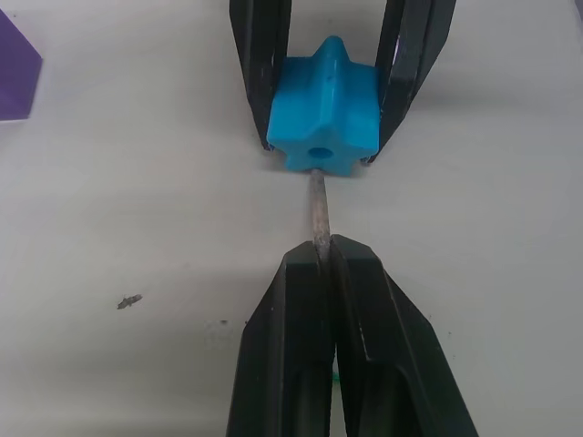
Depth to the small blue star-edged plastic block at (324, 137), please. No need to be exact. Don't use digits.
Ninety-six millimetres
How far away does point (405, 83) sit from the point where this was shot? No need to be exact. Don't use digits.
Ninety-seven millimetres
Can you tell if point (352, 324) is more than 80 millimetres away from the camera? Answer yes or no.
No
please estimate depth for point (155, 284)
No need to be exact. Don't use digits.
One hundred two millimetres
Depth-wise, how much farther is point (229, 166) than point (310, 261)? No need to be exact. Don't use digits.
Thirty-nine millimetres
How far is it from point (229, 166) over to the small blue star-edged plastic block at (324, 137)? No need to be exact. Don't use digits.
Thirty-six millimetres
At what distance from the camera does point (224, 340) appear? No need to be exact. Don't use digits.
Ninety-five millimetres
